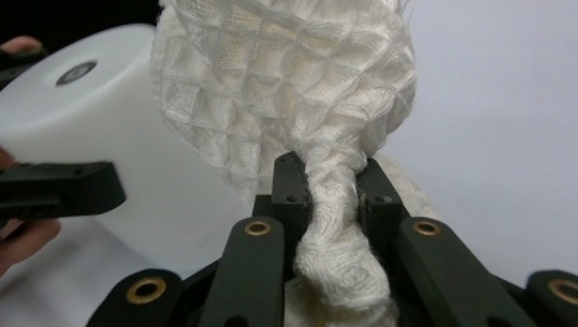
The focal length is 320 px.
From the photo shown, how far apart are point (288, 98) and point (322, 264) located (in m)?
0.05

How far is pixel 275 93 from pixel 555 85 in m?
0.22

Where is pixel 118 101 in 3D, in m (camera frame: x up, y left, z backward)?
(0.028, 0.076, -0.144)

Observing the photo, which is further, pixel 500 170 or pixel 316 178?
pixel 500 170

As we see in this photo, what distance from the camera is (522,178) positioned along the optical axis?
175 mm

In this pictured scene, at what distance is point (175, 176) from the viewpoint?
0.573 feet

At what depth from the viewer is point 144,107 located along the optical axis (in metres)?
0.15

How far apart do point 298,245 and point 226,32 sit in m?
0.06

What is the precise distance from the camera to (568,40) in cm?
23.8

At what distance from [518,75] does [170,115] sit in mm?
246

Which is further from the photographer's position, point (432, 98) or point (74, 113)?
point (432, 98)

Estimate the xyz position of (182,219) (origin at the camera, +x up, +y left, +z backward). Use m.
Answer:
(-0.033, 0.063, -0.190)

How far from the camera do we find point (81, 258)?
9.49 inches

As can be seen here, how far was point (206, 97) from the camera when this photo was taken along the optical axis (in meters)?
0.10

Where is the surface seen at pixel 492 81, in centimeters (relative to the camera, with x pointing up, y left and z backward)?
(6.2, -15.3, -23.3)

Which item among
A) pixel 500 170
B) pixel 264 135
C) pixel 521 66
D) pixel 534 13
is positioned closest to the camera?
pixel 264 135

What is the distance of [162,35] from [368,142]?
0.235 feet

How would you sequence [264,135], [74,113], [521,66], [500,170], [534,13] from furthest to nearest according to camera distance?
[534,13] → [521,66] → [500,170] → [74,113] → [264,135]

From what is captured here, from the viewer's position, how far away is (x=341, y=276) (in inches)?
2.69

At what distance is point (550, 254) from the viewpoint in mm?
146

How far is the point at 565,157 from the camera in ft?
0.57

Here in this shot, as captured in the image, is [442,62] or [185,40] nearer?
[185,40]
